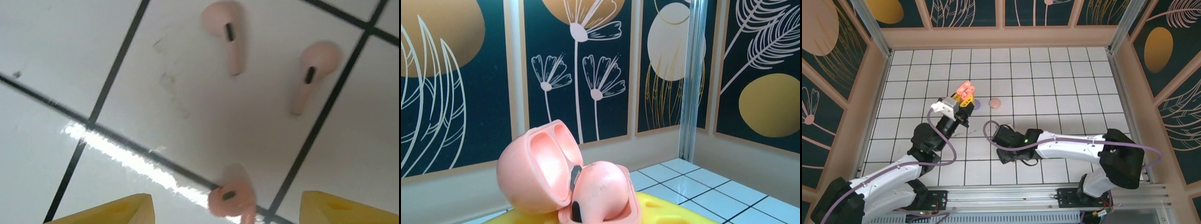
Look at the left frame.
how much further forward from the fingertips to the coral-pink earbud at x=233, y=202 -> 28 mm
